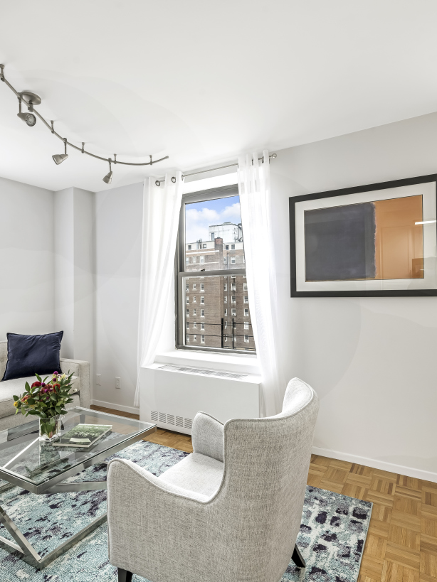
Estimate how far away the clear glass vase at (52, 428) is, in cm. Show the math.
Opposite edges: (50, 417), (50, 443)
True size ≈ 15.2 cm
Size in pixels = 443 - 417 = 26 px
Focal length ≈ 370 px
Depth = focal length · true size / size in pixels = 370 · 15.2 / 26 = 216.3 cm
